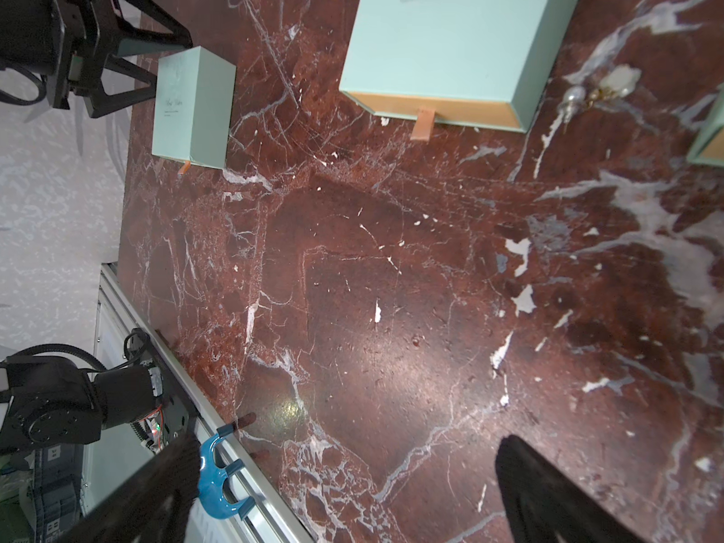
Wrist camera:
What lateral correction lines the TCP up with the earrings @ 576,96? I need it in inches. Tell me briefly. Looks like 3.8 in right.
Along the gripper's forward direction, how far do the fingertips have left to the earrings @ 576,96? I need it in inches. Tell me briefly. 3.3 in more.
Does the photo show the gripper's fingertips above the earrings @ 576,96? No.
